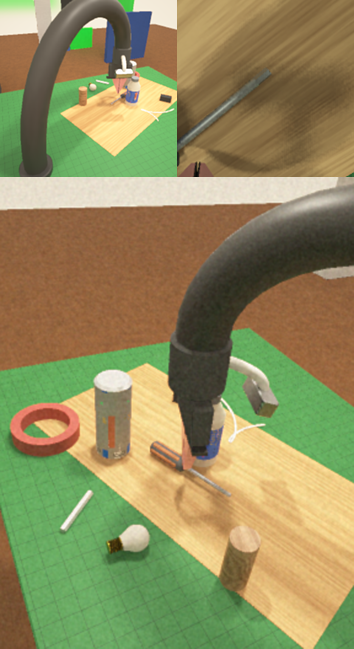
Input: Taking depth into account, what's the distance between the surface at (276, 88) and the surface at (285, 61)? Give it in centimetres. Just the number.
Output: 1.9
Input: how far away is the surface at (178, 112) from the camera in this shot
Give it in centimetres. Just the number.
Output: 14.8
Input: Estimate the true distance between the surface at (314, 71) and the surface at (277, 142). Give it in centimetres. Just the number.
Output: 5.6
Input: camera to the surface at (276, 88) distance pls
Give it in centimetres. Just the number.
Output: 15.9
